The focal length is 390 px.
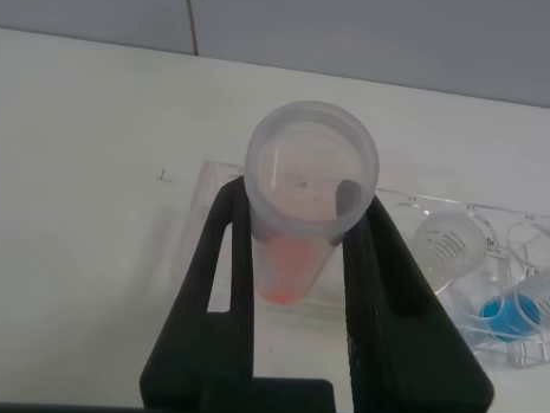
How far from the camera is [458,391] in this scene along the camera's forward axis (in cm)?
6.7

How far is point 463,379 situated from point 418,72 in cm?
37.2

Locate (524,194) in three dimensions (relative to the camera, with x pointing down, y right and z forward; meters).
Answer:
(-0.010, 0.220, 0.343)

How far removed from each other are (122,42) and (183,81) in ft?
0.29

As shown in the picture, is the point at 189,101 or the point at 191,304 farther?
the point at 189,101

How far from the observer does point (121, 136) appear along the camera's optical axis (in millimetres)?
356

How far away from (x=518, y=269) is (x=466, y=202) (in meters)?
0.07

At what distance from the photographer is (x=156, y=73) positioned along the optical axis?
397 mm

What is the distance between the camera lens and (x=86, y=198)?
0.32 m

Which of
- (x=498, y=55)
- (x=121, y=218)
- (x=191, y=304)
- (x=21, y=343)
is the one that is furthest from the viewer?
(x=498, y=55)

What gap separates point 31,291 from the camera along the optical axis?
280 millimetres

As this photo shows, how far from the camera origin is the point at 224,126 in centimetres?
36.8

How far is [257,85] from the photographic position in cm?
39.5

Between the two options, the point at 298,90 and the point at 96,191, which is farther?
the point at 298,90

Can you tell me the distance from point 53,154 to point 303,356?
0.28 metres

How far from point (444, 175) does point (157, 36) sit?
31.6 centimetres

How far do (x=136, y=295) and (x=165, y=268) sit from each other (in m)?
0.03

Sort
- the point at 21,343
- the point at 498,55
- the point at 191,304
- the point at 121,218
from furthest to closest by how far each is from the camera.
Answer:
the point at 498,55 → the point at 121,218 → the point at 21,343 → the point at 191,304

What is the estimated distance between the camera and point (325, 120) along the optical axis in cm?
10.5

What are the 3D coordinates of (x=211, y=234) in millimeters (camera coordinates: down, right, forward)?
(8, -17, 105)

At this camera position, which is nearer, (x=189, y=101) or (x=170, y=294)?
(x=170, y=294)

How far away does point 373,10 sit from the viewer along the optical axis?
338mm

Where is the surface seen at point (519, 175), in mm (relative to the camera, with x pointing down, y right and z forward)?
(-28, 222, 353)
